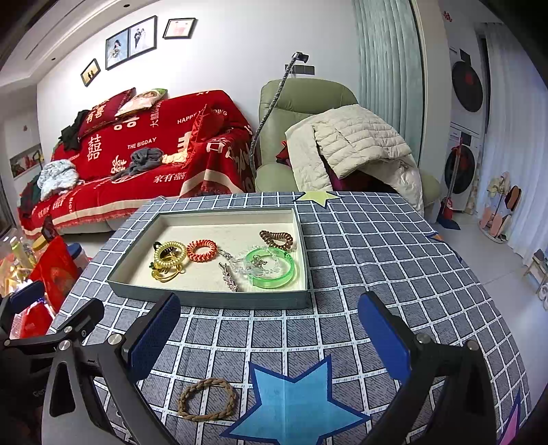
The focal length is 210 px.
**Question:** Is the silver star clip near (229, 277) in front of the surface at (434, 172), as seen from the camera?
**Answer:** yes

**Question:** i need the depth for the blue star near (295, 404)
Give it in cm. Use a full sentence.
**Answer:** The blue star near (295, 404) lies at roughly 14.9 cm from the camera.

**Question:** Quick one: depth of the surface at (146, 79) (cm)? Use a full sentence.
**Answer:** From where the picture was taken, the surface at (146, 79) is about 136.0 cm away.

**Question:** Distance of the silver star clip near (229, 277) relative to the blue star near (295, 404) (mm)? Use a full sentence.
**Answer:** Taking depth into account, the blue star near (295, 404) and the silver star clip near (229, 277) are 189 mm apart.

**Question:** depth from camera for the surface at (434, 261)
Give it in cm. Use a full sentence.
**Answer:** Looking through the camera, the surface at (434, 261) is about 29.1 cm away.

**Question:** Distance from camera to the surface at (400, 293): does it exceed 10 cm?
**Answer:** yes

